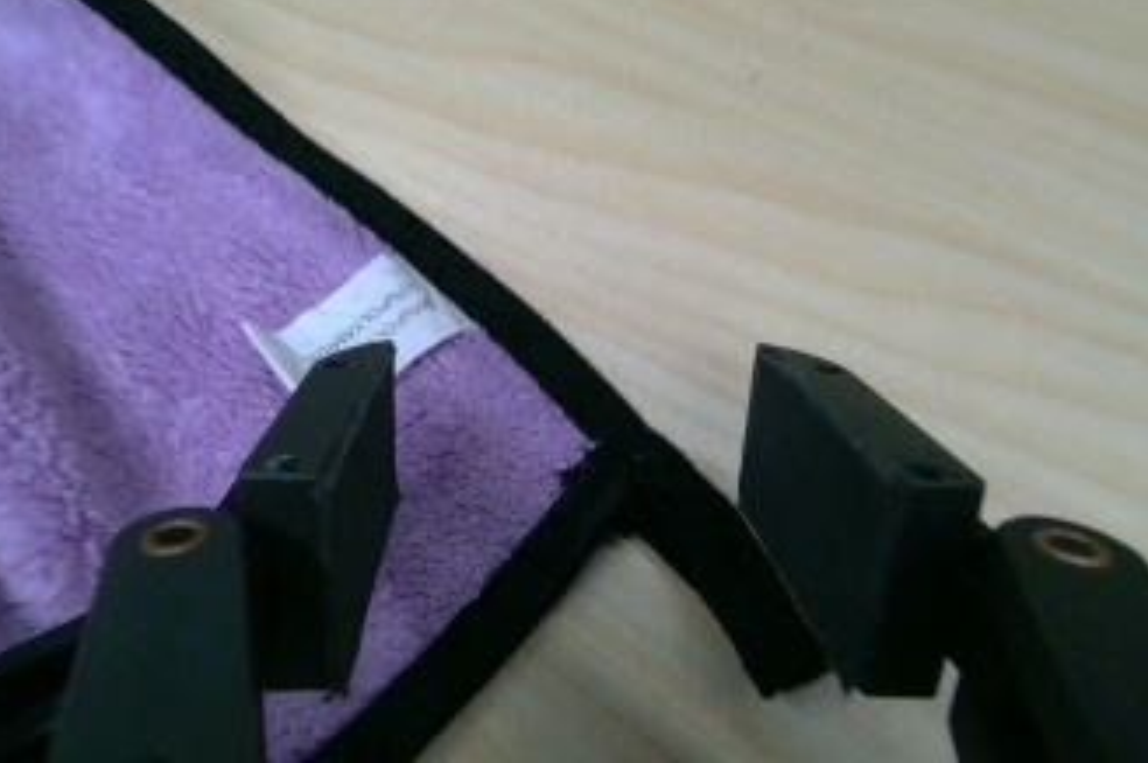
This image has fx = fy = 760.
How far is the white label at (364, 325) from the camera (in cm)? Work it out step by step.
Real size ≈ 2.7 cm
Endpoints: (275, 369), (435, 291)
Apparent size = √((435 − 275)² + (369 − 291)²) = 178 px
Depth = focal length × real size / apparent size = 760 × 2.7 / 178 = 11.5 cm
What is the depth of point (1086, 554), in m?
0.06
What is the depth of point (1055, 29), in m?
0.16
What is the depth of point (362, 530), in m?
0.08
